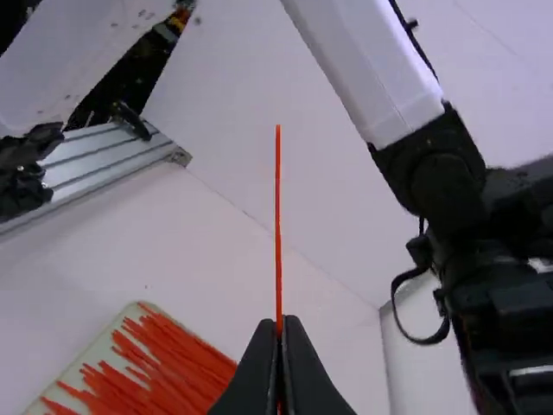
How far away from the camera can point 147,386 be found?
0.389 metres

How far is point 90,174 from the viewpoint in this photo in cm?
54.6

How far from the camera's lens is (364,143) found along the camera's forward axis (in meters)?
0.727

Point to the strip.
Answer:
[277,225]

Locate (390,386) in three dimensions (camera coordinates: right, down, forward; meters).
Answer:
(0.233, 0.362, 0.697)

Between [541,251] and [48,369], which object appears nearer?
[541,251]

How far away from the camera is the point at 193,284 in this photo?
0.554m

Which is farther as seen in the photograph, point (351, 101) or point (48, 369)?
point (48, 369)

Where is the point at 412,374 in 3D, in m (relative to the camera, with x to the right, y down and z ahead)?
(0.269, 0.326, 0.671)

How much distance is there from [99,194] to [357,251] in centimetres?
56.9

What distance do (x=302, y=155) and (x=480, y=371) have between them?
630mm

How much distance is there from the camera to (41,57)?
25.8 centimetres

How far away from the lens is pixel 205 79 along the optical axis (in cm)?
73.4

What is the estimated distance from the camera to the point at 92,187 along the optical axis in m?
0.533

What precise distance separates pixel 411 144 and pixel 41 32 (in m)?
0.279

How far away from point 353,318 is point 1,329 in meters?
0.649

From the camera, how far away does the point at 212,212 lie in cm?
75.1

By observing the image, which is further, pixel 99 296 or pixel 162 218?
pixel 162 218
